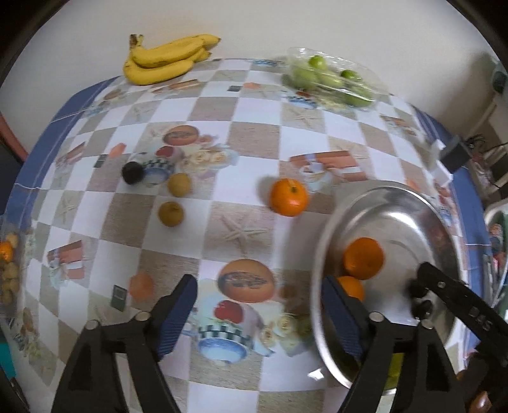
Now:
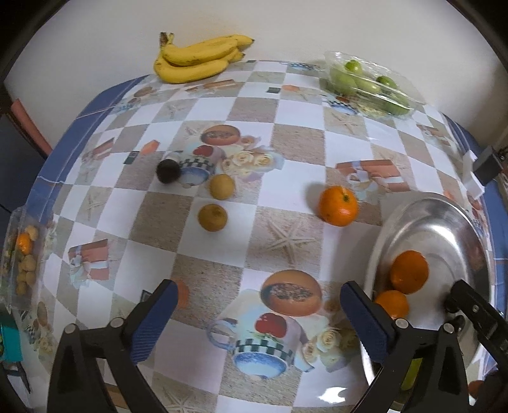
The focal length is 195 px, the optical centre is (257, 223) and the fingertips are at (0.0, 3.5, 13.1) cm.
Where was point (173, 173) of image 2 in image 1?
[137, 174]
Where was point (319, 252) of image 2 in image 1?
[271, 242]
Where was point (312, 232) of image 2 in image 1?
[264, 223]
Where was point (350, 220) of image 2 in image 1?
[299, 210]
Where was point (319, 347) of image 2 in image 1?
[276, 332]
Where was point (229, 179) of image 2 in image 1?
[186, 177]
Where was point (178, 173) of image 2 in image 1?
[141, 174]
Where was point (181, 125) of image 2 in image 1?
[145, 127]
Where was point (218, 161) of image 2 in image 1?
[178, 161]
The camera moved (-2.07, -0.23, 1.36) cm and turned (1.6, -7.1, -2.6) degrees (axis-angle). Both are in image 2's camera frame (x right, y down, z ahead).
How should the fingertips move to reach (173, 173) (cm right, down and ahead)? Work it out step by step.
Match in image 1: (137, 174)
Lens distortion: too large to triangulate
Depth ≈ 19.3 cm
Right of the camera ≈ -9.1 cm
Down from the camera ≈ -5.5 cm
Offset = (right, down, depth) − fingertips = (-9.1, -5.5, 19.3) − (0.0, 3.5, 13.1) = (-9.1, -9.0, 6.2) cm
Between the fingers? no
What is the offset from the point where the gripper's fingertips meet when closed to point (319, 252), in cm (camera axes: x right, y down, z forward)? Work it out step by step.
Match in image 1: (271, 242)
Lens distortion: too large to triangulate
Depth ≈ 16.9 cm
Right of the camera ≈ 5.6 cm
Down from the camera ≈ 2.6 cm
Offset = (right, down, depth) − fingertips = (5.6, 2.6, 16.9) − (0.0, 3.5, 13.1) = (5.6, -0.9, 3.8) cm
Between the fingers? no
